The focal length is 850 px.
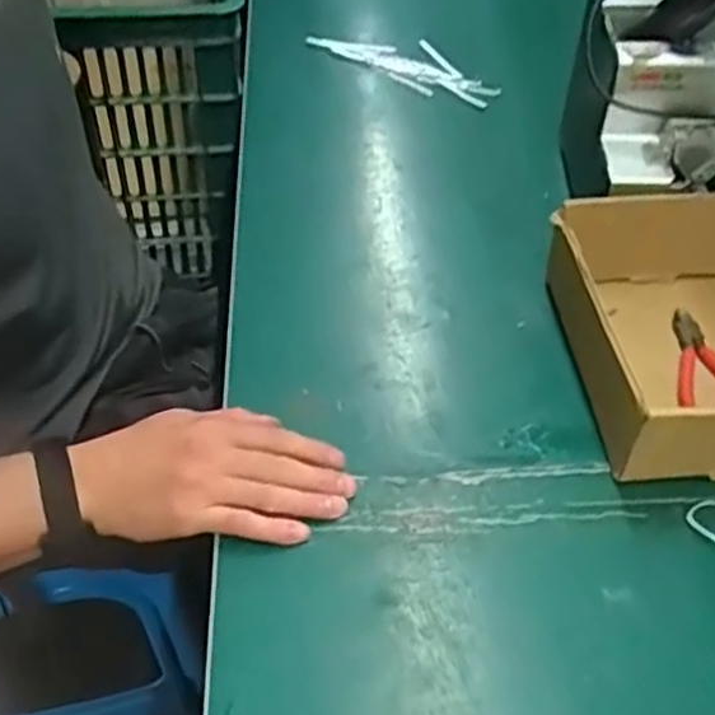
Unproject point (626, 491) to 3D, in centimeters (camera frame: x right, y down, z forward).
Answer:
(17.5, 8.8, 55.0)

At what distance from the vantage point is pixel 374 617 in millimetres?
485

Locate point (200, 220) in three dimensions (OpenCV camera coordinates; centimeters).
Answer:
(-19.2, -16.4, 105.8)

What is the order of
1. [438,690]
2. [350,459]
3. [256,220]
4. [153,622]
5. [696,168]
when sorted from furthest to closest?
[153,622], [256,220], [696,168], [350,459], [438,690]

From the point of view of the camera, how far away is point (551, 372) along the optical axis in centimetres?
61.8

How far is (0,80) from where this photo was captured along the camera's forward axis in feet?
1.88

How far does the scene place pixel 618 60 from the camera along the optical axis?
25.41 inches

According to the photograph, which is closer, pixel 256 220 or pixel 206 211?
pixel 256 220

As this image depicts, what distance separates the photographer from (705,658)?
18.63 inches

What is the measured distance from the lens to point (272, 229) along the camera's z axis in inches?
33.70

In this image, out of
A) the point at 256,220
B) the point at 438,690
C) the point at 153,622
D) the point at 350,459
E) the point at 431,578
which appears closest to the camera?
the point at 438,690

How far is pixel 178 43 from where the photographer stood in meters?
0.86

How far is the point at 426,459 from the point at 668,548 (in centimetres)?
16.3

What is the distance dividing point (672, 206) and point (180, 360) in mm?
428

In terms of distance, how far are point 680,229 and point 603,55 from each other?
151mm

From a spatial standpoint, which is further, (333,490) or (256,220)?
(256,220)

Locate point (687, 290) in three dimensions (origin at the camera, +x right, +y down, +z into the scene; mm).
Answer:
(261, -51, 687)

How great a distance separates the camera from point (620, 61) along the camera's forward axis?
64.2 centimetres

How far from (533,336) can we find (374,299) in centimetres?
13.0

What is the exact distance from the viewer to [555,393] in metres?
0.60

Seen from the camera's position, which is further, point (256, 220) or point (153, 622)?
point (153, 622)

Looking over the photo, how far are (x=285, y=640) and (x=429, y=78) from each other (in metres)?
0.62

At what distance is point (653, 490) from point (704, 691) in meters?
0.14
